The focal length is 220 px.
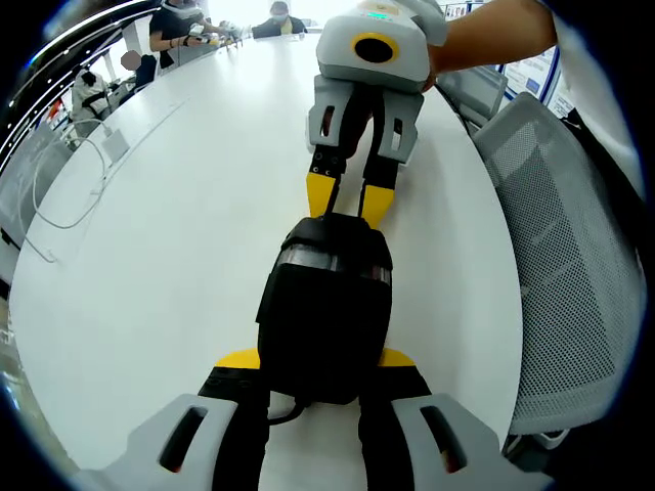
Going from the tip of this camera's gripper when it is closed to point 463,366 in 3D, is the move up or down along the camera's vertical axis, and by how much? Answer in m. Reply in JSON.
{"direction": "down", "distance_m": 0.038}

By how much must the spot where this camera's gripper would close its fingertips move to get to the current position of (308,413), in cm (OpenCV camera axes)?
(-1.2, 4.6, -0.6)

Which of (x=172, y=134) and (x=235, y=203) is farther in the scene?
(x=172, y=134)

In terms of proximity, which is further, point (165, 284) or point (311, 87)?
point (311, 87)

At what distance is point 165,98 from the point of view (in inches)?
14.70

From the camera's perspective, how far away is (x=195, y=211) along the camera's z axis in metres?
0.18

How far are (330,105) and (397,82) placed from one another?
0.175 feet

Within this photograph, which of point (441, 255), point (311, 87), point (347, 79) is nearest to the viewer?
point (347, 79)

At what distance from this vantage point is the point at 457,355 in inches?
5.40

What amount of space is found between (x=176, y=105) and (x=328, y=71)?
44.5 cm

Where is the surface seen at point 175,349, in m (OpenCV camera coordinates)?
(-0.111, 0.075, 0.123)

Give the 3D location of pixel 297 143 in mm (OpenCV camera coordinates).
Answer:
(-29, -124, 231)

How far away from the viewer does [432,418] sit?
50mm

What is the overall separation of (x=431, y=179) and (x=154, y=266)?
0.30 m

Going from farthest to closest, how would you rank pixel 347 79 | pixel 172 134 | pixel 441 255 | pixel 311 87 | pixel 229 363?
pixel 311 87, pixel 172 134, pixel 441 255, pixel 347 79, pixel 229 363

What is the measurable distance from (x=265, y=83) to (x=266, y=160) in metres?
0.29

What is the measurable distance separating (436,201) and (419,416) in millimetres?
200

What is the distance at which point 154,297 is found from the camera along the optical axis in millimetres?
141

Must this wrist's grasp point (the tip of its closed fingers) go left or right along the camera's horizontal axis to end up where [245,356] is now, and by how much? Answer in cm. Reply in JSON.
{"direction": "left", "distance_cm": 4.0}

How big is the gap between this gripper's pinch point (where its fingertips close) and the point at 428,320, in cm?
8.2

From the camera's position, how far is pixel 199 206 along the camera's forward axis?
7.29 inches

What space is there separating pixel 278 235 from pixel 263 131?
0.17 meters

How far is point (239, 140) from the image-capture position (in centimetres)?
23.6

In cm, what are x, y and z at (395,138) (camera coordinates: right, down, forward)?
(5.3, -8.1, 13.7)

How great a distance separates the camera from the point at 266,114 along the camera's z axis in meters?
0.27

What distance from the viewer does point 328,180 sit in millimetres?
153

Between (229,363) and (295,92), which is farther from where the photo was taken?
(295,92)
